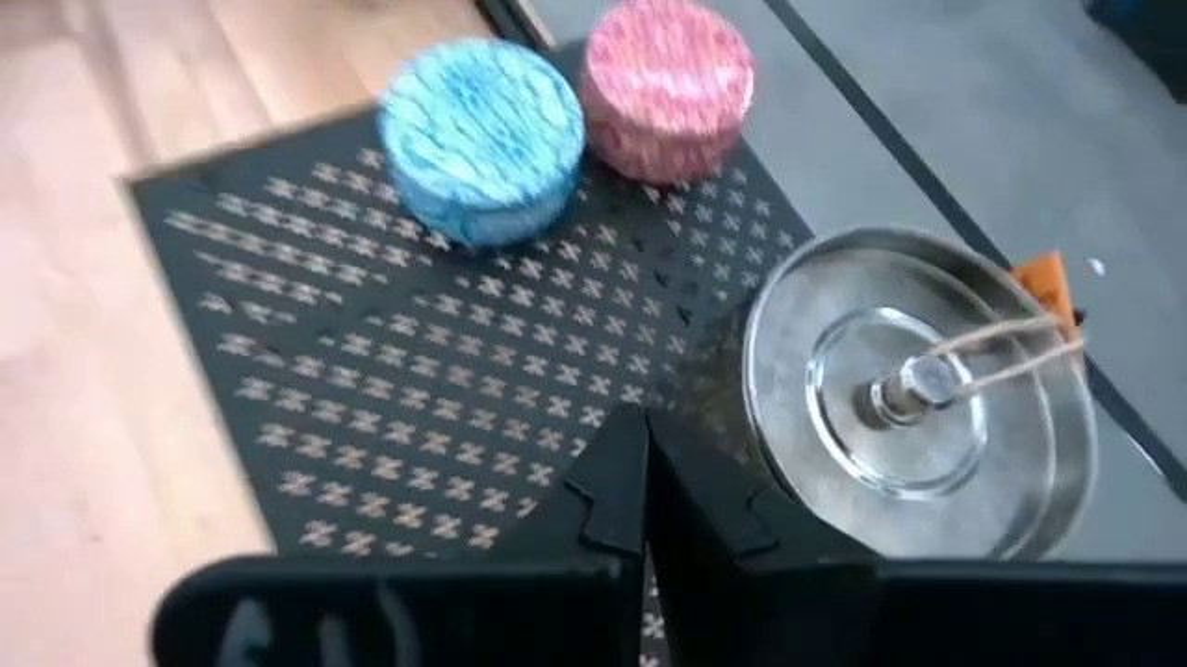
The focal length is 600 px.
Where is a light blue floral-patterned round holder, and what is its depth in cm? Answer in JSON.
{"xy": [479, 112], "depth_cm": 18.5}
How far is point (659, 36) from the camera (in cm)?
21.0
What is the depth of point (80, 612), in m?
0.265
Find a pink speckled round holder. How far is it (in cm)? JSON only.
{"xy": [664, 93], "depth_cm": 20.1}
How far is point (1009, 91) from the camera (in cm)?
171.7
